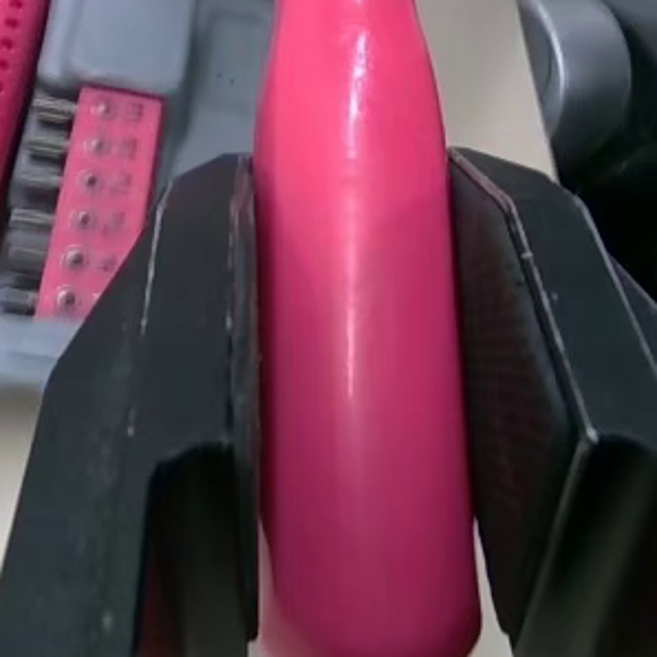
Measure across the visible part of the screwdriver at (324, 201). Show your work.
True size ≈ 1.9 cm
Endpoints: (257, 203), (447, 199)
Apparent size = √((447 − 257)² + (203 − 199)²) = 190 px
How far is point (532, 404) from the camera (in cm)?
6.3
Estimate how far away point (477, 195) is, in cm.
8.2
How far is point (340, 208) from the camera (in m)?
0.081
